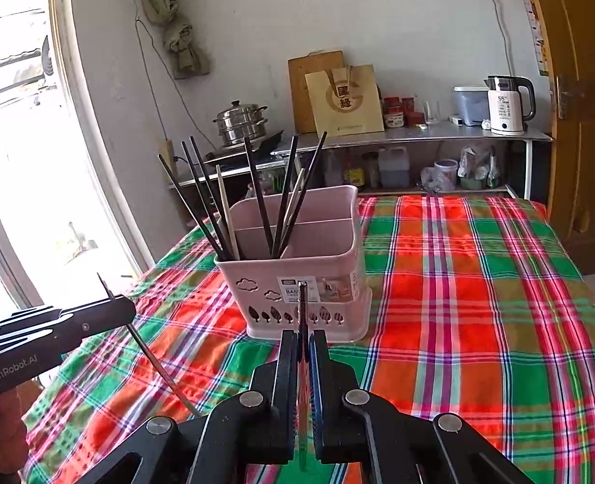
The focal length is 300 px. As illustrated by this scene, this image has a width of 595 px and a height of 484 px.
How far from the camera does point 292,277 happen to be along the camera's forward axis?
0.28 m

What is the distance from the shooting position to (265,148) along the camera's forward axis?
139.5 centimetres

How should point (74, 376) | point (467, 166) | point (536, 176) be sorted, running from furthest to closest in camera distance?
point (467, 166) > point (536, 176) > point (74, 376)

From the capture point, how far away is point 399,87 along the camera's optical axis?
1333 mm

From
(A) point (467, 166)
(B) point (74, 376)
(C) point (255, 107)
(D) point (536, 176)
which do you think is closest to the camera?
(B) point (74, 376)

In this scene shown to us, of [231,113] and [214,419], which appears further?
[231,113]

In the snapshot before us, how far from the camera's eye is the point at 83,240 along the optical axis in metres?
3.24

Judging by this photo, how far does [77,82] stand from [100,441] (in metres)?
1.50

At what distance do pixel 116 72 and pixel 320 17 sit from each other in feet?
3.57

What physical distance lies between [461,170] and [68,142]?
2014 mm

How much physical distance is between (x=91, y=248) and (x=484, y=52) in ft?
14.17

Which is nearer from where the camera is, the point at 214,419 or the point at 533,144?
the point at 214,419

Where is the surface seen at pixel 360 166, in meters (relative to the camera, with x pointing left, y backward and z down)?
(-0.329, -1.506, -0.397)

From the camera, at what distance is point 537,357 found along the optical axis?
206 millimetres

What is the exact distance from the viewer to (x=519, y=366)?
206 millimetres

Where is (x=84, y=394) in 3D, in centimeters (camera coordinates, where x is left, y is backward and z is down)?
(30.4, -29.7, 20.7)

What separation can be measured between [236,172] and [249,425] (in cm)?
134.0

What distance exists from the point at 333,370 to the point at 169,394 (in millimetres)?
284

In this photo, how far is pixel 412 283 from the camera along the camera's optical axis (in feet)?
1.17

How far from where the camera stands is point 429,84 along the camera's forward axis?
126.6 cm

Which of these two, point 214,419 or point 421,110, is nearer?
point 214,419

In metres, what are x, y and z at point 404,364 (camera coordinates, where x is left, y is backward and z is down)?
(-0.105, -0.258, 0.118)

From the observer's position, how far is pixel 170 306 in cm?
43.5
